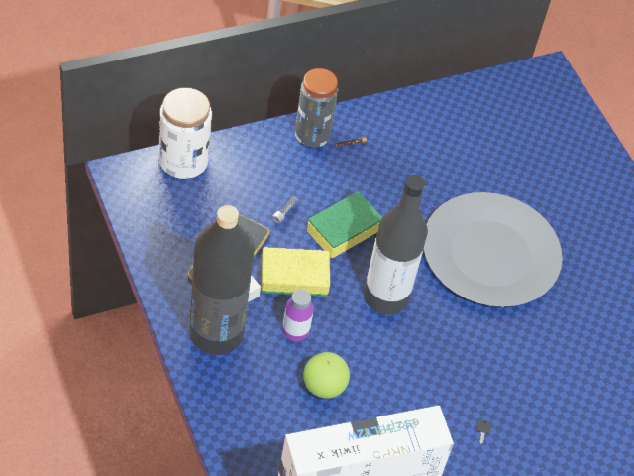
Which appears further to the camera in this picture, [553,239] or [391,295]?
[553,239]

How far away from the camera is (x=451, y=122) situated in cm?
267.3

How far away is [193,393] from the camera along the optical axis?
228.1cm

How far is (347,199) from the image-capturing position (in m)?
2.50

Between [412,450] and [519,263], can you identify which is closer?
[412,450]

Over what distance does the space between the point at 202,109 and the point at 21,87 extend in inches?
44.28

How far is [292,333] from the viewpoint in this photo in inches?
92.19

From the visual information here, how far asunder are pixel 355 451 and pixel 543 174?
863 millimetres

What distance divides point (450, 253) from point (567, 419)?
1.157 feet

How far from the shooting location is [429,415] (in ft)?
6.52

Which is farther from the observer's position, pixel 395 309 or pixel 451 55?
pixel 451 55

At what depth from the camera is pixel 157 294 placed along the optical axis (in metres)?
2.38

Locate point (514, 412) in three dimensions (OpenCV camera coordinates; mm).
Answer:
(312, 275, 2323)

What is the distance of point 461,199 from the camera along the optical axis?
8.352ft

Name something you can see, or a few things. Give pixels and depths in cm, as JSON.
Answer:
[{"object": "sponge", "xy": [344, 224], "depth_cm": 246.5}]

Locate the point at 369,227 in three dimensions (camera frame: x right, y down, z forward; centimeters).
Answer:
(8.9, -1.7, 247.0)

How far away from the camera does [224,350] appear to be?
232.0cm

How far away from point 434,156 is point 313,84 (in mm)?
274
